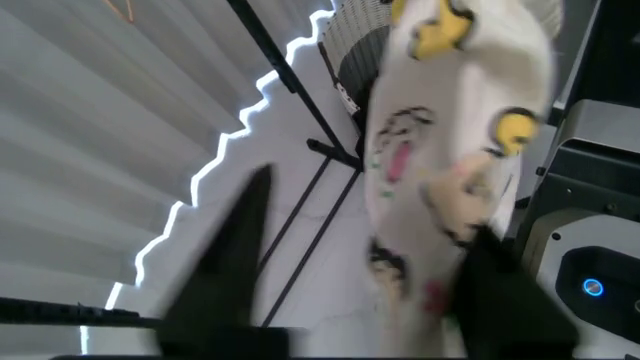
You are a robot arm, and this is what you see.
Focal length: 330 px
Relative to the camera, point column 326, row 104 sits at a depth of 1.40 m.
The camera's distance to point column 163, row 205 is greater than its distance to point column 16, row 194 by 0.42 m.
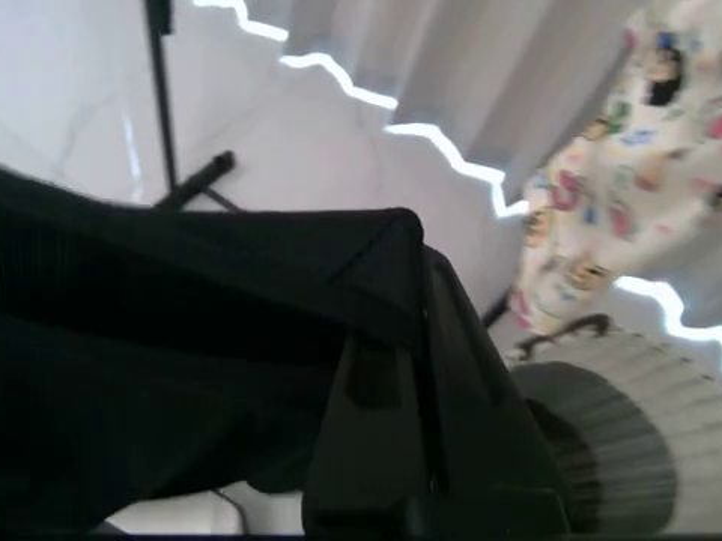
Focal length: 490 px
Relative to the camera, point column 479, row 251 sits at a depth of 1.29 m.
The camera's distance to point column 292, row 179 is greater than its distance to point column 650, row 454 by 0.46 m.
